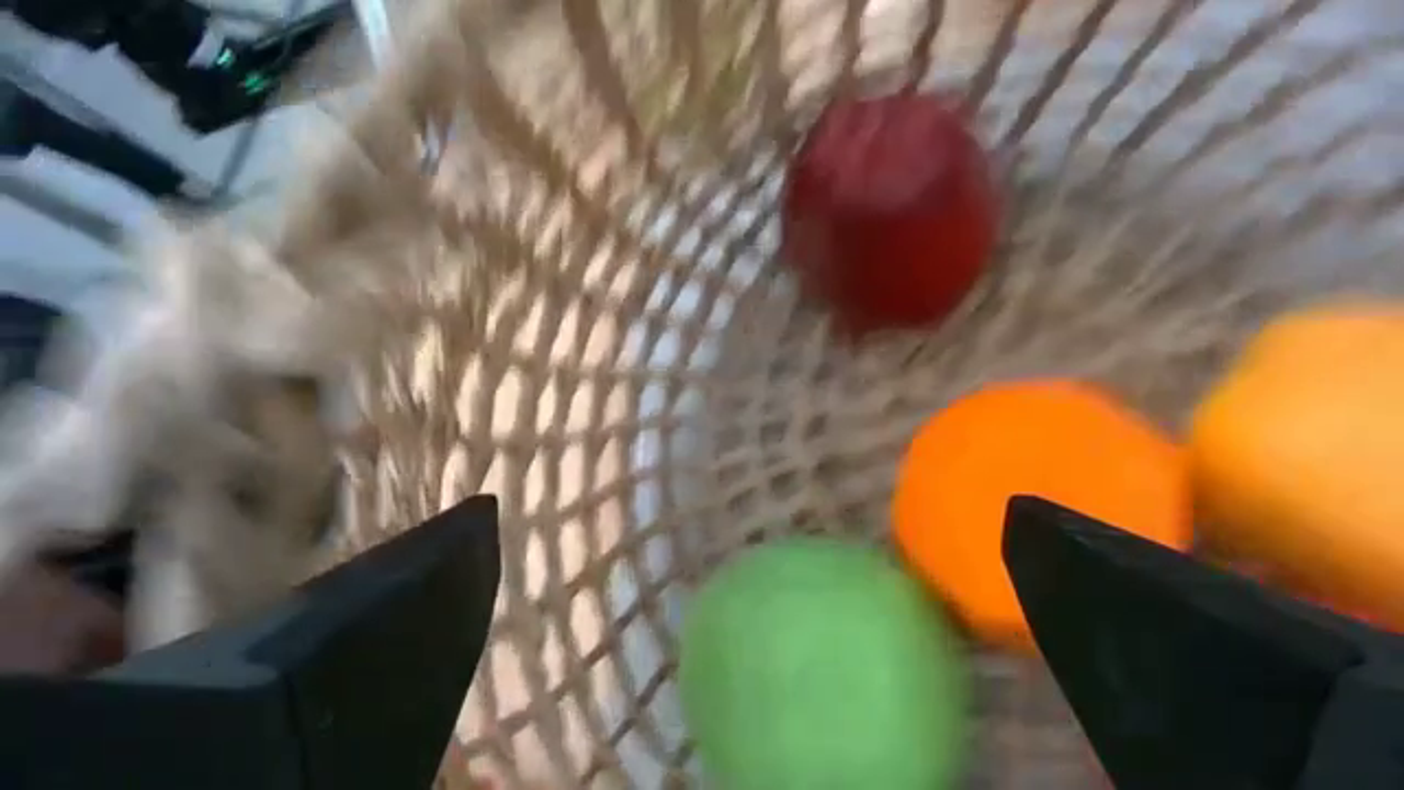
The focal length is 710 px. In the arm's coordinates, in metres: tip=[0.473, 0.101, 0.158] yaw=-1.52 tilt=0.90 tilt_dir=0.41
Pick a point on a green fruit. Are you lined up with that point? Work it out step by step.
Green fruit: pixel (821, 672)
Spot straight below the gripper: (872, 612)
Offset right in the picture ≈ -0.013 m
Offset up in the picture ≈ -0.014 m
Picture right, in the arm's axes = (cos(yaw), sin(yaw)) = (cos(-1.52), sin(-1.52)) = (0.051, -0.999)
Picture up, in the arm's axes = (-sin(yaw), cos(yaw)) = (0.999, 0.051)
Move = offset right · picture right + offset up · picture up = -0.013 · (0.051, -0.999) + (-0.014) · (0.999, 0.051) = (-0.015, 0.012) m
Goal = tip + move = (0.473, 0.101) + (-0.015, 0.012) = (0.458, 0.113) m
Distance to move = √((-0.015)² + 0.012²) = 0.019 m
Lined up (within 0.02 m)? 0.019 < 0.02, so yes
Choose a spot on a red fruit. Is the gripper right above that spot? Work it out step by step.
Red fruit: pixel (889, 209)
Spot straight below the gripper: (872, 612)
Offset right in the picture ≈ 0.019 m
Offset up in the picture ≈ 0.114 m
Picture right, in the arm's axes = (cos(yaw), sin(yaw)) = (cos(-1.52), sin(-1.52)) = (0.051, -0.999)
Picture up, in the arm's axes = (-sin(yaw), cos(yaw)) = (0.999, 0.051)
Move = offset right · picture right + offset up · picture up = 0.019 · (0.051, -0.999) + 0.114 · (0.999, 0.051) = (0.115, -0.013) m
Goal = tip + move = (0.473, 0.101) + (0.115, -0.013) = (0.588, 0.088) m
Distance to move = √(0.115² + (-0.013)²) = 0.116 m
Lined up (within 0.02 m)? 0.116 ≥ 0.02, so no
